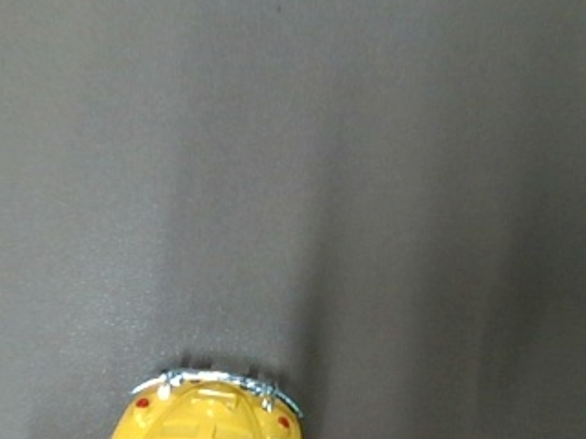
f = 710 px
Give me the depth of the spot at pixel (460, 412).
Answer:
17.4 cm
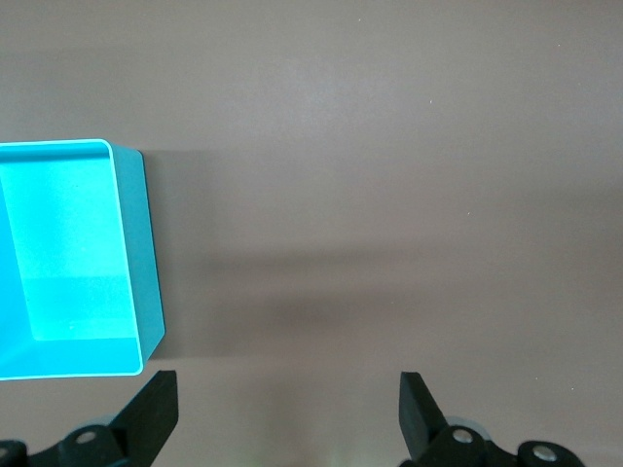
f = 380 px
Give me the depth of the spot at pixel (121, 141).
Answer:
55.5 cm
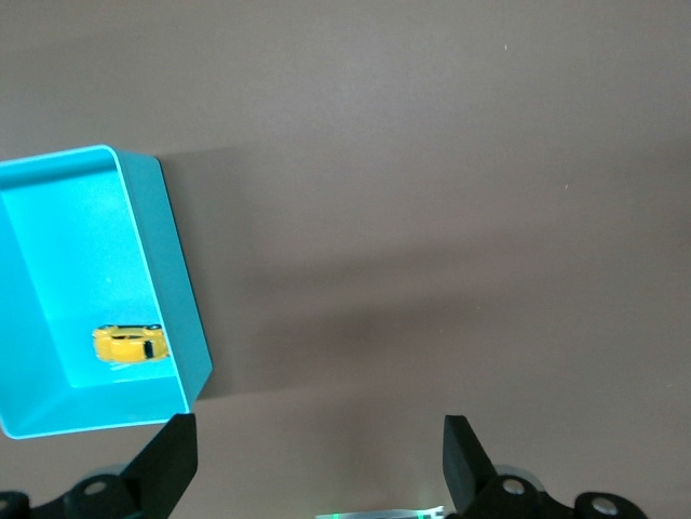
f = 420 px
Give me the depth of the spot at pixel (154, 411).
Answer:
51.1 cm
